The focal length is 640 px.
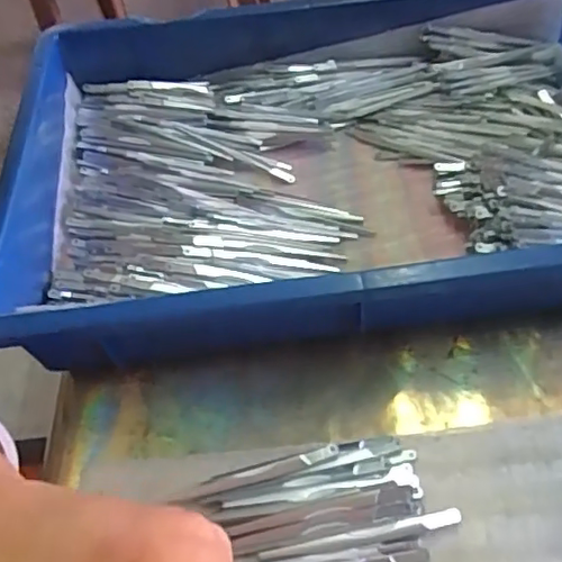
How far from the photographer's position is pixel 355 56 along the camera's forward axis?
519 mm

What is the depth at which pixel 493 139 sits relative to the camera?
0.455m

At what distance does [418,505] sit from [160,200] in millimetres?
269

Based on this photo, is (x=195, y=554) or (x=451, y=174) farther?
(x=451, y=174)

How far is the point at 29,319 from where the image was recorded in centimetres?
35.0

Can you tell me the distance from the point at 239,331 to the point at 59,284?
0.139 m

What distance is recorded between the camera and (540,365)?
378 millimetres

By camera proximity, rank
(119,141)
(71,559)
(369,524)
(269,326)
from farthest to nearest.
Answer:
1. (119,141)
2. (269,326)
3. (369,524)
4. (71,559)

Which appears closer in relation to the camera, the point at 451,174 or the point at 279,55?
the point at 451,174

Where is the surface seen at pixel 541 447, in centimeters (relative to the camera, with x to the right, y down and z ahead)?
(14.4, 9.2, 34.8)

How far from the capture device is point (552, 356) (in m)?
0.381

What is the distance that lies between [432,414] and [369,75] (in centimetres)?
28.8

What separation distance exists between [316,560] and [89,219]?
276 mm

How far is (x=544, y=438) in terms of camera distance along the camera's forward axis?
0.351 meters

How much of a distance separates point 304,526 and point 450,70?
0.358m

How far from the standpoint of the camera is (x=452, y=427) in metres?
0.363

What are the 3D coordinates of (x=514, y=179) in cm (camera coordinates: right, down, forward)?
(14.5, -6.4, 38.5)

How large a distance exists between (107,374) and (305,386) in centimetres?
12.2

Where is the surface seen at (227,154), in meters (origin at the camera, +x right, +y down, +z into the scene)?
(-0.041, -0.099, 0.491)

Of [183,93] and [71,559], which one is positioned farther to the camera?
[183,93]

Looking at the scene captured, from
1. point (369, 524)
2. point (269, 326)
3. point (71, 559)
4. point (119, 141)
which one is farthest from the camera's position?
point (119, 141)

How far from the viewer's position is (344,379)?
389 millimetres

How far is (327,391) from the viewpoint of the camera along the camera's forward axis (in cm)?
38.8
